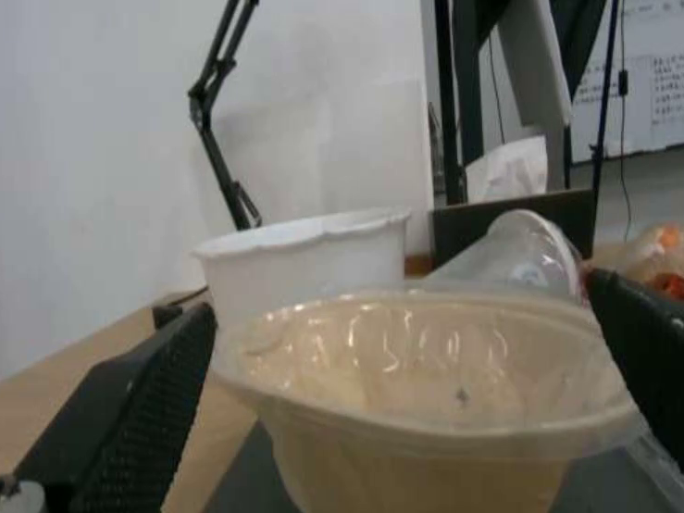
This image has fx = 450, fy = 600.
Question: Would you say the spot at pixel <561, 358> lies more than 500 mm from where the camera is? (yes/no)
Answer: no

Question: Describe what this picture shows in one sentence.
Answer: A beige plastic bowl sits between two black gripper fingers, with a white tub, a clear plastic cup lying on its side and a black jointed arm behind it in front of a white wall.

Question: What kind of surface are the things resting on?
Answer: A wooden tabletop

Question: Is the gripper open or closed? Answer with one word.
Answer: Open

